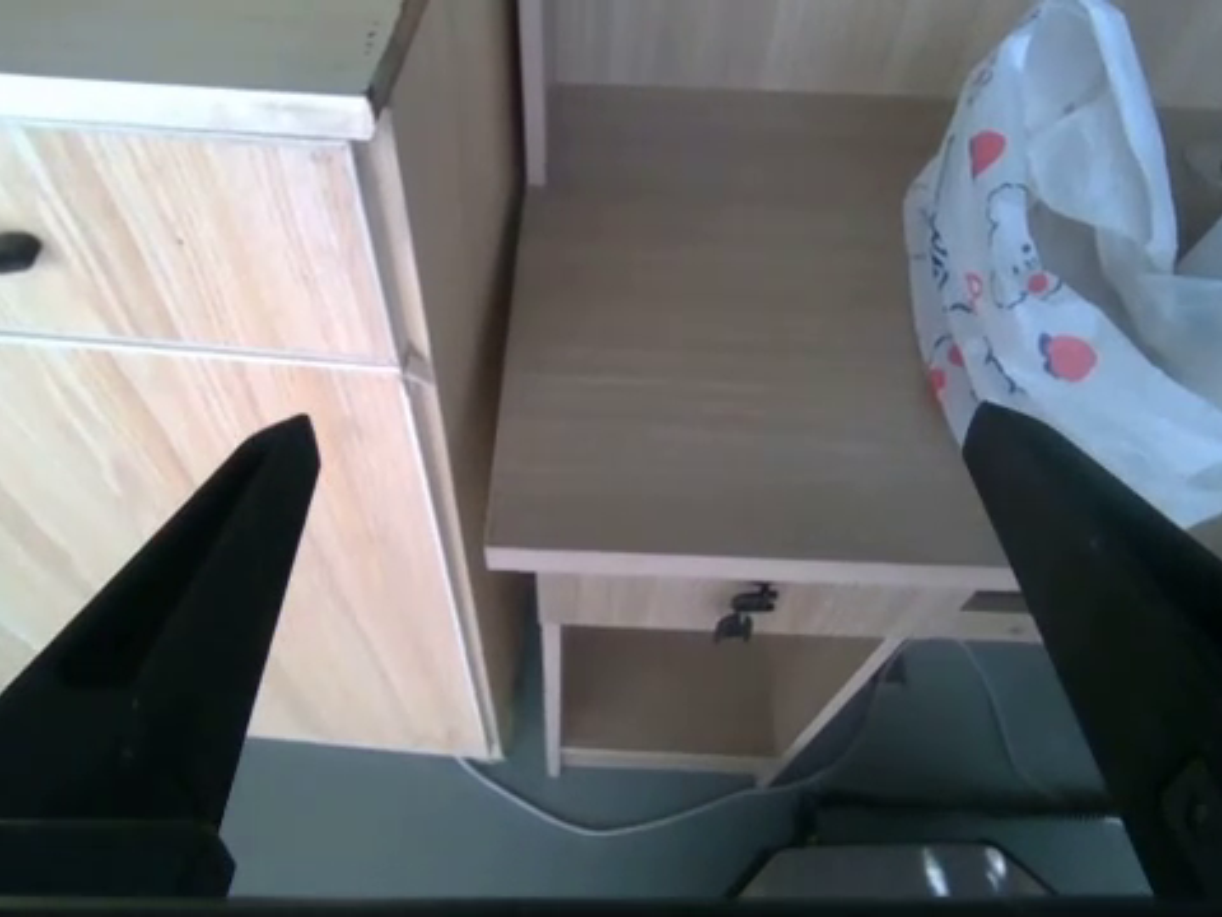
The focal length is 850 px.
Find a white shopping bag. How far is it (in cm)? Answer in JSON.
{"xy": [1134, 352], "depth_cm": 43.4}
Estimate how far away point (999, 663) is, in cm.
120.8
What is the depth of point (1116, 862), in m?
1.07
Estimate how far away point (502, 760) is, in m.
1.11
